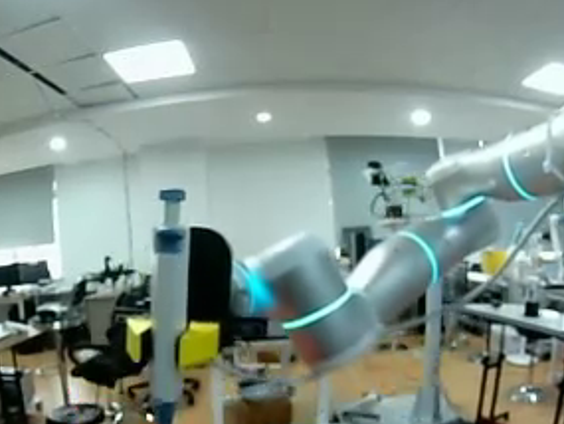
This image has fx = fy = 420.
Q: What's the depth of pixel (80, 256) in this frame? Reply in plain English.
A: Roughly 5.06 meters from the viewpoint.
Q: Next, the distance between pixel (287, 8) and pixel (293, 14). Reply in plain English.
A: About 0.10 meters apart.
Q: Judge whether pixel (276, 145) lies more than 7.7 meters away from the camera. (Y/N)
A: N
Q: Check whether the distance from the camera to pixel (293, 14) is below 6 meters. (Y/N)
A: Y
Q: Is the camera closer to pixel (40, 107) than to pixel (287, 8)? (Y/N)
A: N
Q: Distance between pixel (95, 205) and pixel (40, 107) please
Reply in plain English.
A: About 1.96 meters.
